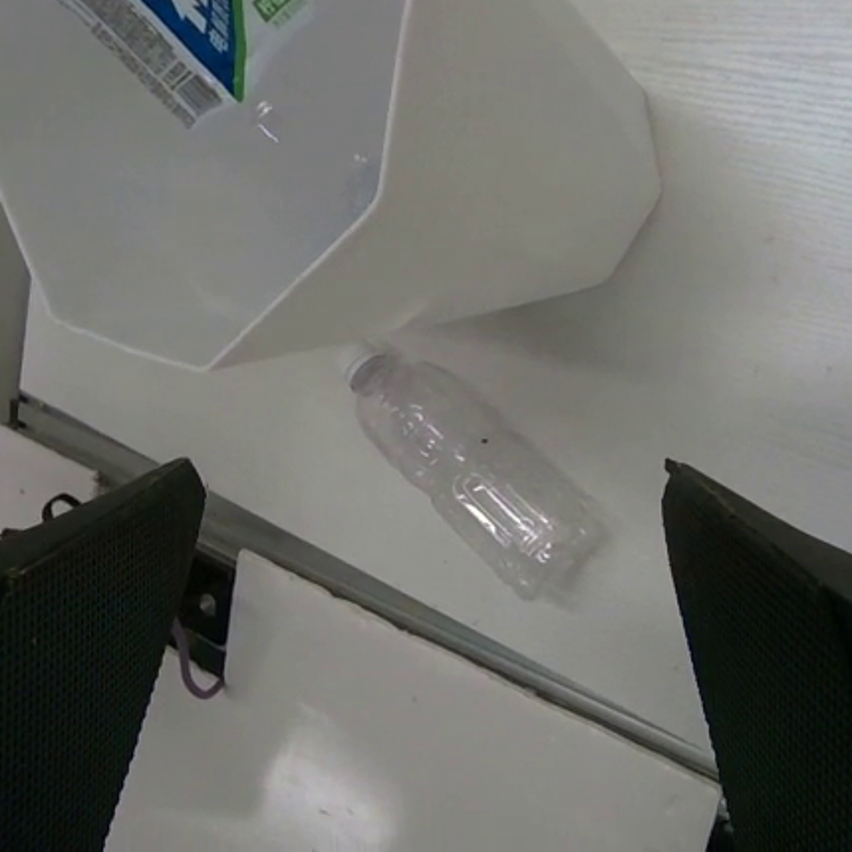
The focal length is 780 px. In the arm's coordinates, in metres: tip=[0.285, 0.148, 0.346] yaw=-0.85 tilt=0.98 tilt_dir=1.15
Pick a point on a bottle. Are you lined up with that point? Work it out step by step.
Bottle: at (509, 503)
Going straight down, the gripper lands at: (768, 400)
Error right in the image ≈ -0.142 m
Error up in the image ≈ -0.067 m
Image right, in the arm's axes = (cos(yaw), sin(yaw)) = (cos(-0.85), sin(-0.85)) = (0.660, -0.751)
Image up, in the arm's axes = (-sin(yaw), cos(yaw)) = (0.751, 0.660)
Move = error right × image right + error up × image up = -0.142 × (0.660, -0.751) + (-0.067) × (0.751, 0.660) = (-0.144, 0.062) m
Goal = tip + move = (0.285, 0.148) + (-0.144, 0.062) = (0.141, 0.210) m
Distance to move = √((-0.144)² + 0.062²) = 0.157 m
Lined up (within 0.02 m)? 0.157 ≥ 0.02, so no
